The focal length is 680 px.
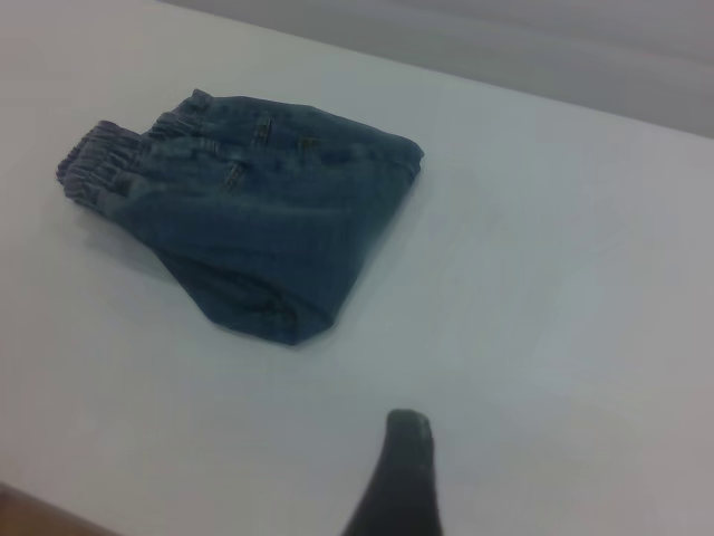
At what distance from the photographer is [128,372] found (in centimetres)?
51.3

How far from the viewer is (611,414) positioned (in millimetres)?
500

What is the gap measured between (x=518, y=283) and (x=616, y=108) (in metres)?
0.349

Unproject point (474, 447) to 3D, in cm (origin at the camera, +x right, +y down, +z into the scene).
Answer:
(8.7, 12.2, 48.1)

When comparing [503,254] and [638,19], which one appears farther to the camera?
[638,19]

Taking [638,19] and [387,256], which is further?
[638,19]

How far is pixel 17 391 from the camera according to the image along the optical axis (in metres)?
0.501

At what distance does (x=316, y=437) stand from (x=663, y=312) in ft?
0.994

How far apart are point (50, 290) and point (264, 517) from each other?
265 millimetres

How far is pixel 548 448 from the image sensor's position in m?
0.482

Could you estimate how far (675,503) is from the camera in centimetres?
45.8

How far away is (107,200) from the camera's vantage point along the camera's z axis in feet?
1.772

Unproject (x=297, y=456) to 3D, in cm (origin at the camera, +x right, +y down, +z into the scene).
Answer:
(-3.7, 12.7, 47.4)

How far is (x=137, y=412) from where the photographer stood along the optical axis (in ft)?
1.616

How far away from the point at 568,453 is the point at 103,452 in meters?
0.323

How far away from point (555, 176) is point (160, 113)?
40.7 centimetres

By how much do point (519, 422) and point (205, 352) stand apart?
24.1cm

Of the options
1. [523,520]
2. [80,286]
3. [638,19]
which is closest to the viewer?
[523,520]

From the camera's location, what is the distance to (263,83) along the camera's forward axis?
0.755m

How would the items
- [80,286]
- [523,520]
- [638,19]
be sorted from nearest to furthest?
[523,520] → [80,286] → [638,19]

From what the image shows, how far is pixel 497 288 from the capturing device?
57.3 cm

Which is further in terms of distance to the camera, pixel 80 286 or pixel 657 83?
pixel 657 83

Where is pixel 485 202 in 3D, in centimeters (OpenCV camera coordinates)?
(12.7, -6.8, 64.0)
